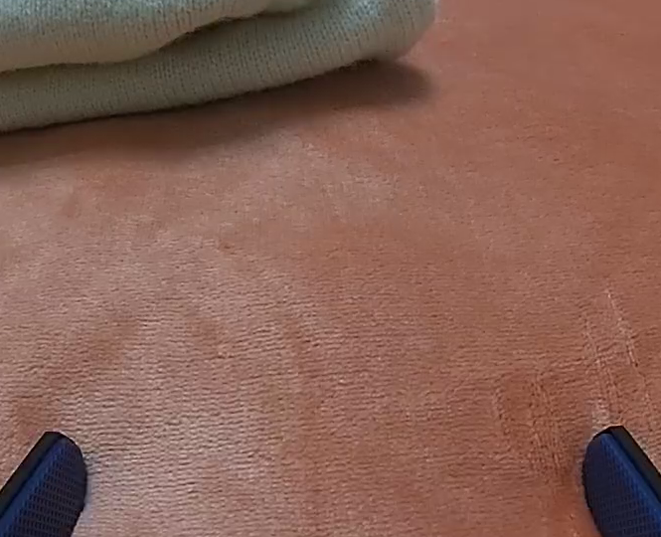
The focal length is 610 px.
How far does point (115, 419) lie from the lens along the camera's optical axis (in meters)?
0.107

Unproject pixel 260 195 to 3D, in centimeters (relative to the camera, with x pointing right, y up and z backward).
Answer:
(-1.7, 1.8, -14.9)

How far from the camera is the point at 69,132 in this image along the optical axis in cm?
17.0

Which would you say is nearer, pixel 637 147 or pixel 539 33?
pixel 637 147

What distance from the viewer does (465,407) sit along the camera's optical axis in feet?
0.358

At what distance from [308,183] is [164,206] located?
36 millimetres

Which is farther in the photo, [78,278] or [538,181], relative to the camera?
[538,181]

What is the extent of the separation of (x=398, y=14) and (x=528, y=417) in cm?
11.5

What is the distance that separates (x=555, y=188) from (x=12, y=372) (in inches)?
5.33

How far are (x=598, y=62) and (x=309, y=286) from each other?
14.7 cm

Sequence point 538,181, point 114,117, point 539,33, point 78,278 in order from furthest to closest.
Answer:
point 539,33 > point 114,117 > point 538,181 > point 78,278

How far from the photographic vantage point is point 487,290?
0.128 m

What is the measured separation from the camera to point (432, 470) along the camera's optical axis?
10.1 cm

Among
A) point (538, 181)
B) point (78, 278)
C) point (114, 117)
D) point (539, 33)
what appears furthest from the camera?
point (539, 33)

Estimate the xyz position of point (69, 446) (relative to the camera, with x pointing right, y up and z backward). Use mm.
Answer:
(-46, -31, -98)

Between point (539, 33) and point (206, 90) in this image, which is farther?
point (539, 33)

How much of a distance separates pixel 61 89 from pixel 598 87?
17.1 centimetres

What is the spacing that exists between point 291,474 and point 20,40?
0.130 meters

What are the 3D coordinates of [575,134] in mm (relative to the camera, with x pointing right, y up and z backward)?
(71, 39, -167)

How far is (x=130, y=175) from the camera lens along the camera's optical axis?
155 millimetres

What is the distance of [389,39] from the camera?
0.556 ft

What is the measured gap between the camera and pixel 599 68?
0.198m

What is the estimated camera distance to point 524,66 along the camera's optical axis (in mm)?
194
